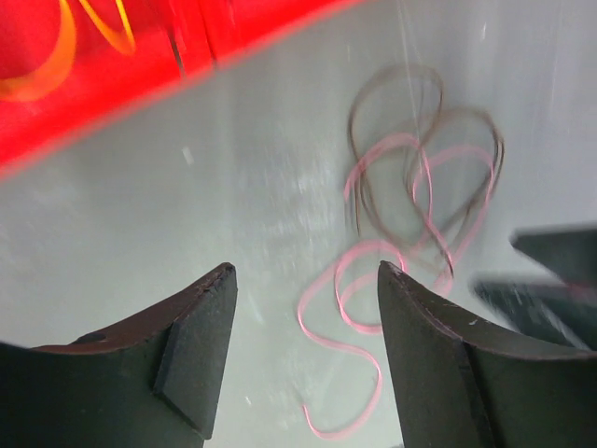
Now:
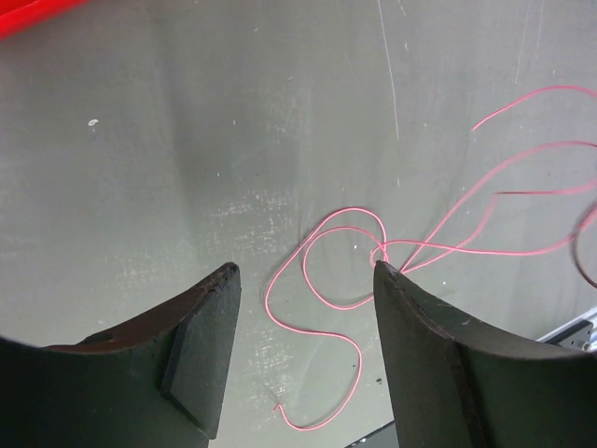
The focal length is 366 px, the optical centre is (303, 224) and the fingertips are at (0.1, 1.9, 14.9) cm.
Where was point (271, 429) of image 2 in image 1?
[295, 427]
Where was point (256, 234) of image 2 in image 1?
[298, 249]
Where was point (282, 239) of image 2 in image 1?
[318, 255]
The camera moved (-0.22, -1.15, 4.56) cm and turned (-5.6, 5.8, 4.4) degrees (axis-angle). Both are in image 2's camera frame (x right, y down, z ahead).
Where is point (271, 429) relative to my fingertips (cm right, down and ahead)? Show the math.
In image 1: (295, 427)
Lens distortion: small
With the camera's turn undone = (295, 427) rotated by (5.6, -5.8, -4.4) degrees = (273, 385)
Parallax in y = 385 - 429 = -44 px
Pixels from centre = 385 - 224 = 161 px
Depth = (focal length * move down - pixels from centre * move ahead) / parallax = (366 * (-1.15) - 161 * 4.56) / (-44) = (-420.9 - 734.16) / (-44) = -1155.06 / (-44) = 26.3 cm
Right of the camera ≈ -2.3 cm
Down from the camera ≈ 14.9 cm
From the fingertips = (right, down, depth) - fingertips = (-2.3, 14.9, 26.3) - (0.1, 1.9, 14.9) = (-2.4, 13.0, 11.4) cm
Would closing now pinch that exact spot? no
